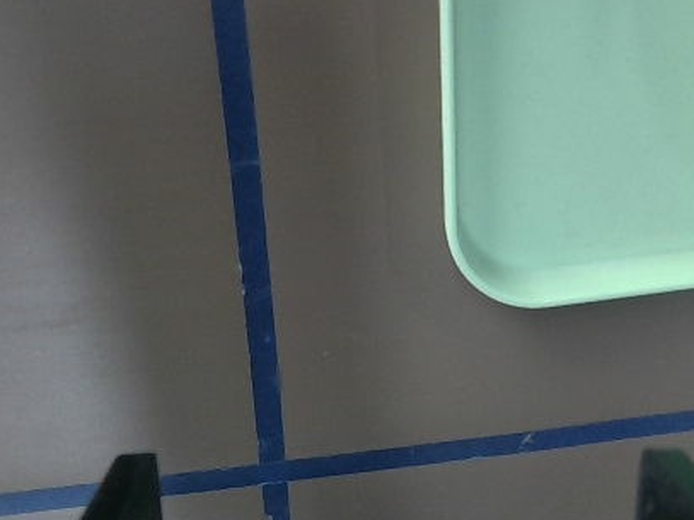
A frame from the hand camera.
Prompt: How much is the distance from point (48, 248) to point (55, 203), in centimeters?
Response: Going straight from point (48, 248) to point (55, 203) covers 1.5 centimeters.

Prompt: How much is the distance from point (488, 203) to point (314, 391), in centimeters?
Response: Going straight from point (488, 203) to point (314, 391) covers 9.1 centimeters.

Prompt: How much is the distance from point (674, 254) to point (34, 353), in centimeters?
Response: Going straight from point (674, 254) to point (34, 353) covers 22.5 centimeters.

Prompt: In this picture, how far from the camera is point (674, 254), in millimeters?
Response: Point (674, 254) appears at a camera distance of 285 millimeters.

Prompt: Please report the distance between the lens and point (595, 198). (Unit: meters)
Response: The distance from the camera to point (595, 198) is 0.274 meters.

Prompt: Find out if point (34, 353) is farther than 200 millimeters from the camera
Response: Yep.

